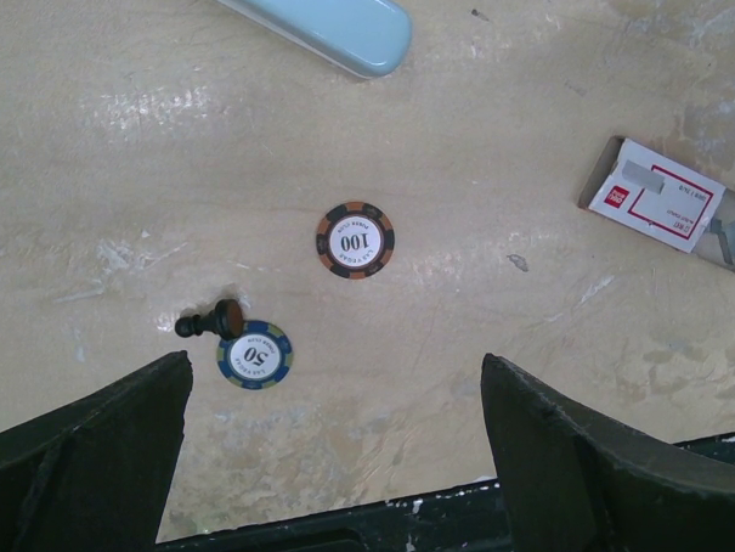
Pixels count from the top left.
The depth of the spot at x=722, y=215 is 0.287 m.
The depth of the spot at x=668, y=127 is 0.270 m.
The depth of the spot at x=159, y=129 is 0.240 m.
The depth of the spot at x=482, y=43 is 0.246 m.
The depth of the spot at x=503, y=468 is 0.124 m.
